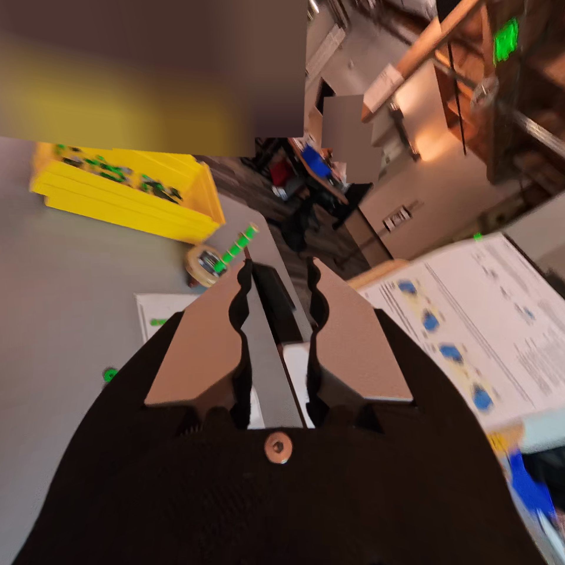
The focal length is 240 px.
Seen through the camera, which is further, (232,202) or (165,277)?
(232,202)

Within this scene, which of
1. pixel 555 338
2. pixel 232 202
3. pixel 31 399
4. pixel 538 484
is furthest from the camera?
pixel 538 484

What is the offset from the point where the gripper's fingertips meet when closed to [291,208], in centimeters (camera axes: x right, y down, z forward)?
(13.7, -107.6, 332.2)

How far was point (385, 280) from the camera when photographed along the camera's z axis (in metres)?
0.491

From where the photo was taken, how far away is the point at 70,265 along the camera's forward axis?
0.359m

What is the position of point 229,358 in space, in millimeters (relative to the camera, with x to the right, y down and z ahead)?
(-17, 24, 74)

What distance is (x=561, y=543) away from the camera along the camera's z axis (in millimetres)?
1265

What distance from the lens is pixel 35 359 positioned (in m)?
0.279

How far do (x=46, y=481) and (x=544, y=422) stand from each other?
15.001ft

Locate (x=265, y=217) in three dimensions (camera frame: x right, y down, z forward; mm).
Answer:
(-186, -725, 2649)

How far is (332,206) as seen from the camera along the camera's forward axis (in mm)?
3233

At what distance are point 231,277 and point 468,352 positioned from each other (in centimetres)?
45.7

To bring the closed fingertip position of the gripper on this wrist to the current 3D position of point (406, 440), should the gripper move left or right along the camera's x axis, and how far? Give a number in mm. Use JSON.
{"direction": "right", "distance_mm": 30}

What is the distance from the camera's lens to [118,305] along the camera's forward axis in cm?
37.6

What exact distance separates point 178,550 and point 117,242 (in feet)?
1.648

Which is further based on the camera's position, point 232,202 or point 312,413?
point 232,202

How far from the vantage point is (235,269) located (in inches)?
4.75

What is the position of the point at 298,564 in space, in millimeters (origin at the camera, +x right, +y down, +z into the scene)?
(2, 44, 37)

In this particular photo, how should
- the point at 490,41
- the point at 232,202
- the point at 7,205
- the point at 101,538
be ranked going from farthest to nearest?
the point at 490,41
the point at 232,202
the point at 7,205
the point at 101,538

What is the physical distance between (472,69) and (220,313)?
632.0 centimetres

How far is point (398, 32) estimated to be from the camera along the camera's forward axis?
4736 millimetres

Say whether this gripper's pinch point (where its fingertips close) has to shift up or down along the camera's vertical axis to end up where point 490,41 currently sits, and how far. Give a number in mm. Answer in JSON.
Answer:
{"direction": "up", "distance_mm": 2880}

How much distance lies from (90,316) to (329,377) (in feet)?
1.304

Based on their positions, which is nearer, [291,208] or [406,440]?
[406,440]

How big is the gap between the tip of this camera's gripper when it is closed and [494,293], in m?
0.469

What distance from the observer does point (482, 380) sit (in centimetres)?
38.0

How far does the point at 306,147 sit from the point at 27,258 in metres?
2.319
